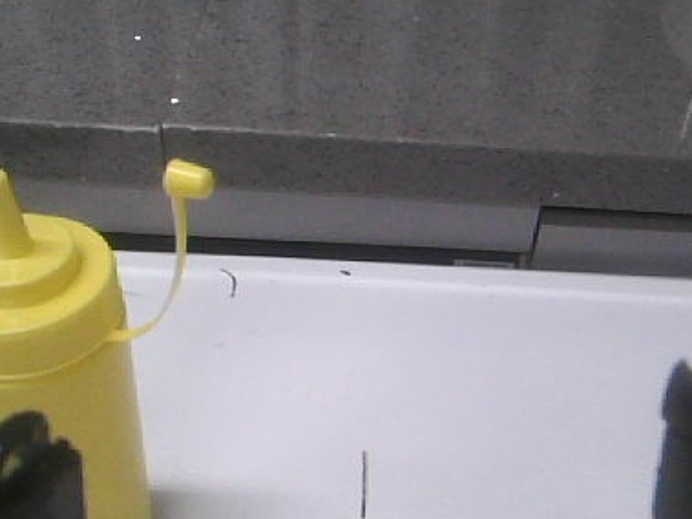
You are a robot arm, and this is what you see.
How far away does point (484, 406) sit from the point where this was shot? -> about 18.6 inches
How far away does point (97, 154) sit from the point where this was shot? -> about 19.9 inches
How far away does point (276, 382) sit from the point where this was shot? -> about 18.9 inches
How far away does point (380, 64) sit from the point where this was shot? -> about 22.4 inches
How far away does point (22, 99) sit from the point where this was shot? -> about 20.2 inches
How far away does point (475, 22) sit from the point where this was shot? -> about 24.7 inches
